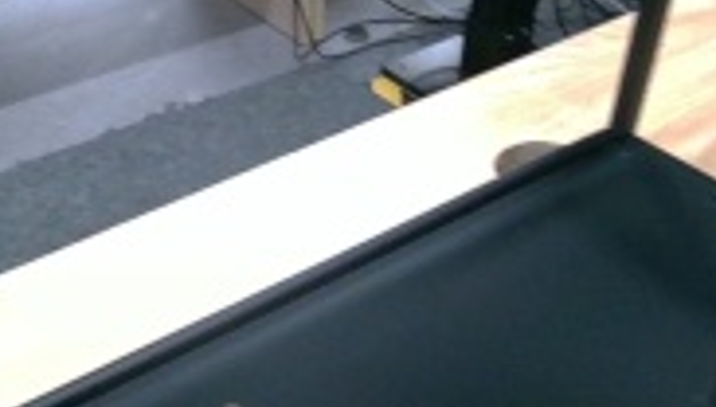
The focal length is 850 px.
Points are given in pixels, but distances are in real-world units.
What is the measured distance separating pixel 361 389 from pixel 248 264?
87mm

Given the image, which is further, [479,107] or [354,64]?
[354,64]

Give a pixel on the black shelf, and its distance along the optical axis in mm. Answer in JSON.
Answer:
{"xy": [596, 393], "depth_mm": 291}

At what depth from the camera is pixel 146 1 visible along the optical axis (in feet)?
7.054

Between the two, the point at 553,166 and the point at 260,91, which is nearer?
the point at 553,166

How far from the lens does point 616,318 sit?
0.319 metres

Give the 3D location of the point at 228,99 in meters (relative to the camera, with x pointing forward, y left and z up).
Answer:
(1.764, 0.274, 0.216)

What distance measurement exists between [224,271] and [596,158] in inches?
6.82

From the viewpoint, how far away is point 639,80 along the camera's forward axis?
0.360 m

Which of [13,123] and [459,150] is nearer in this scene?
[459,150]

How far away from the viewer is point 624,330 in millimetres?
314

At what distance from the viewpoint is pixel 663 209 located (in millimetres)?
370

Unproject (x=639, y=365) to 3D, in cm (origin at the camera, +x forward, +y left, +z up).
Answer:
(30.1, -9.4, -5.5)

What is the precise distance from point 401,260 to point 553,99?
0.568 feet

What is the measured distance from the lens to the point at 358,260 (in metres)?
0.335

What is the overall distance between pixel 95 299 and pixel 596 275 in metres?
0.194

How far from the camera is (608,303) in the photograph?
1.069 feet

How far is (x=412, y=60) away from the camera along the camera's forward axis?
1851 mm
